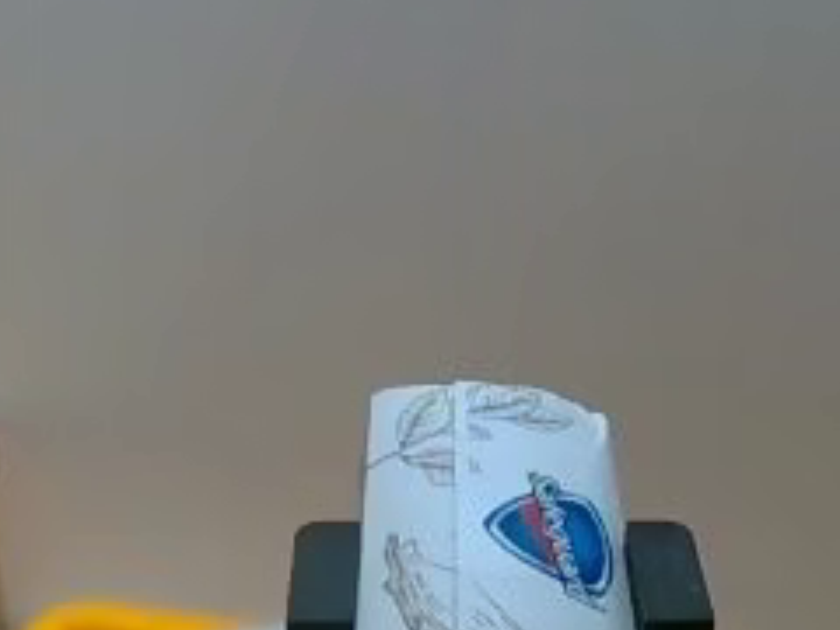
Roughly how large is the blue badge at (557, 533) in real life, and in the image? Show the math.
Actual size: about 1.4 cm
Edges: (515, 502), (611, 572)
Size in pixels = sqrt((611 - 515)^2 + (572 - 502)^2) = 119 px
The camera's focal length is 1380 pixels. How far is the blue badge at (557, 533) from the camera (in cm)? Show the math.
Depth = focal length * actual size / size in pixels = 1380 * 1.4 / 119 = 16.2 cm
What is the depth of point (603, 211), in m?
0.406
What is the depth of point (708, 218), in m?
0.399
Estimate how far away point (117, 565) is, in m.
0.485
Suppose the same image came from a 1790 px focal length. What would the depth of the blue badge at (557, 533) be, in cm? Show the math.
Depth = focal length * actual size / size in pixels = 1790 * 1.4 / 119 = 21.1 cm
